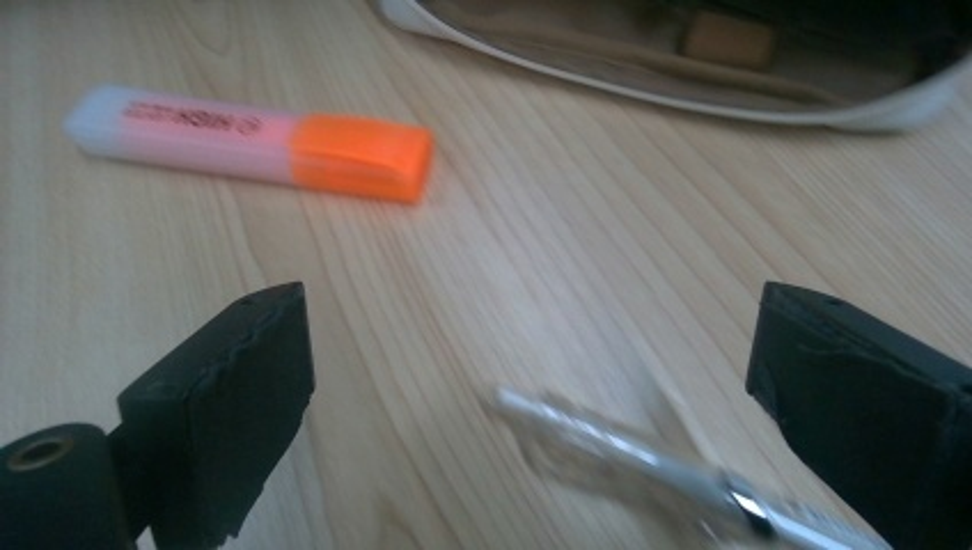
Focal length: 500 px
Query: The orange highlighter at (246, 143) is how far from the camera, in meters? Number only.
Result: 0.151
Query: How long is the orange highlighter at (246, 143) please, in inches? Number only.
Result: 4.6
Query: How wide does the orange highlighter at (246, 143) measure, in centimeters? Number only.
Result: 2.2
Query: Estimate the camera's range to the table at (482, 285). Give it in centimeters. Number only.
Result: 14.1
